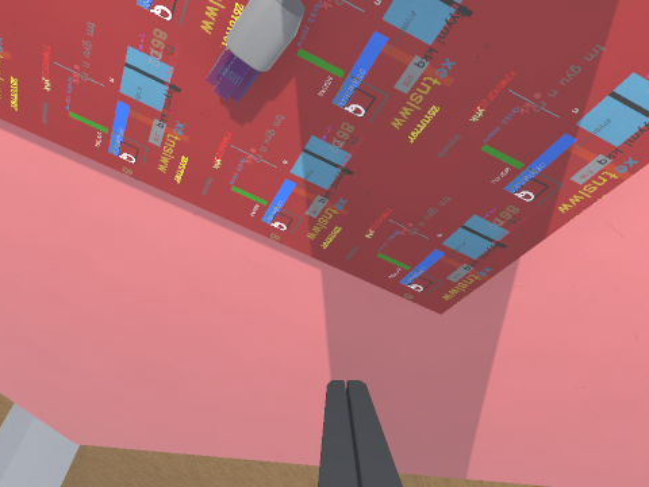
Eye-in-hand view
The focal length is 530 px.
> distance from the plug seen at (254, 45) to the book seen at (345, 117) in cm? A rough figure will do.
4 cm.
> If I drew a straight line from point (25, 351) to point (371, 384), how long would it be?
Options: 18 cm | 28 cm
28 cm
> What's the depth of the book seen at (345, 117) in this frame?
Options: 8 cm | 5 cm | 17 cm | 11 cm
17 cm
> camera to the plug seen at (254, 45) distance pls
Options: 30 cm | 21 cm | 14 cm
14 cm
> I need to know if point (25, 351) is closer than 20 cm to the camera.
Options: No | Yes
No
